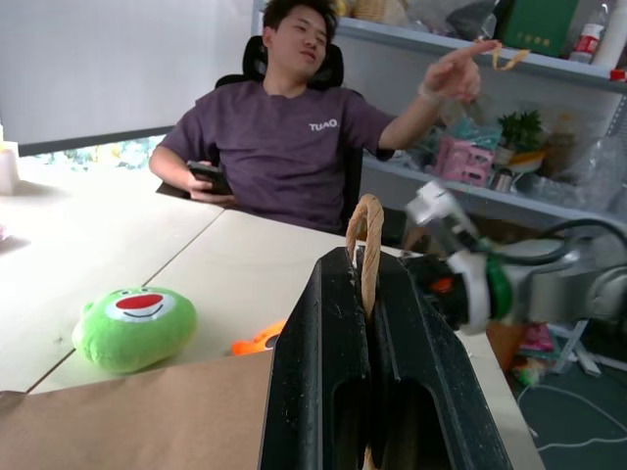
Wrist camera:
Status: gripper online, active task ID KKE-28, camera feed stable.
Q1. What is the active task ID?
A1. The active task ID is KKE-28.

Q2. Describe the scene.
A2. A man sits in a chair at a pale table, holding a phone in one hand and pointing with the other. A green plush toy lies on the table, and a black gripper in the foreground holds a loop of brown cord. Behind him are shelves filled with assorted items, and a blurred robot arm is on the right.

Q3. depth from camera for point <369, 332>
A3. It's about 69 mm away.

Q4. Assess if the person near <285, 147> is at a larger distance from the camera than point <54, 391>. Reply YES or NO.
A4. YES

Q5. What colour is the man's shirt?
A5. Dark purple

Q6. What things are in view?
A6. A man, phone, plush toy, table, shelves, robot arm, gripper

Q7. What's the camera's distance to point <228, 95>?
A7. I'd estimate 1097 mm.

Q8. Estimate the camera's range to point <188, 154>.
A8. I'd say 1076 mm.

